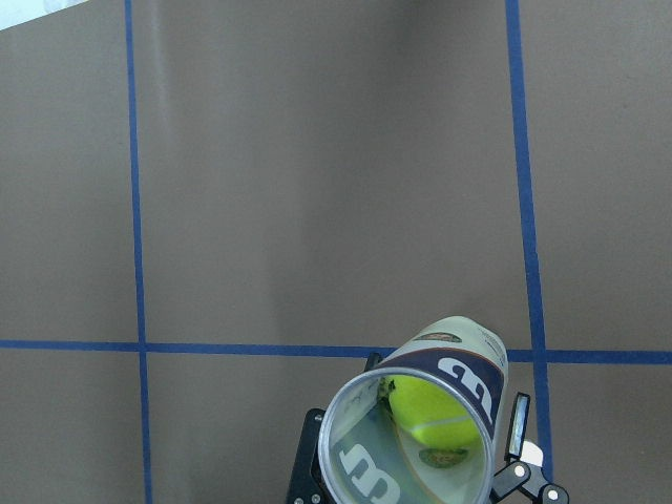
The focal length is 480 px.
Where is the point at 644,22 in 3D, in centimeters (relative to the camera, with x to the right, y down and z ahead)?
(22.8, -16.9, 35.7)

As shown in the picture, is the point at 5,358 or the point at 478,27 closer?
the point at 478,27

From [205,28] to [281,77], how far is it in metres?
0.109

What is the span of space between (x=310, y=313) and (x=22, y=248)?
1.313 ft

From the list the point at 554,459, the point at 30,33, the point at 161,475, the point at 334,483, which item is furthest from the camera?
the point at 30,33

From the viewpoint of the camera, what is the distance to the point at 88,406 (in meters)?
0.561

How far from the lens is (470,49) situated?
40.3 centimetres

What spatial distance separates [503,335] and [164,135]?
0.395 m

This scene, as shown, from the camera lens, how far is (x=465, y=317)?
398 mm

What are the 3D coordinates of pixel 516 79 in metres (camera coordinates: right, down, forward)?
(0.145, -0.138, 0.390)

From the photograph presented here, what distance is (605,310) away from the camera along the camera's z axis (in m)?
0.366

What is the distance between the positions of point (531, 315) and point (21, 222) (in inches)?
23.53

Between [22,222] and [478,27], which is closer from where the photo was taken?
[478,27]

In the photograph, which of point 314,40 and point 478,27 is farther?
point 314,40

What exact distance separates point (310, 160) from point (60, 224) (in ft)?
1.093

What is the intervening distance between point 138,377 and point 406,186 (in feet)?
1.178

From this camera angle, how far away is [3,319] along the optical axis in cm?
61.6

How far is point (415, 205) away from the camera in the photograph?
42.0 centimetres

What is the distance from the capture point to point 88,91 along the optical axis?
563 millimetres

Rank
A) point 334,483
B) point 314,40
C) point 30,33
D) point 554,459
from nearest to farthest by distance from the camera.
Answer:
point 334,483, point 554,459, point 314,40, point 30,33

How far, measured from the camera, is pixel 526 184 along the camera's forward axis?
38.6 centimetres

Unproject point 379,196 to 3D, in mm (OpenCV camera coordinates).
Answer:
(39, -48, 432)

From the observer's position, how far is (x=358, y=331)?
1.439 ft
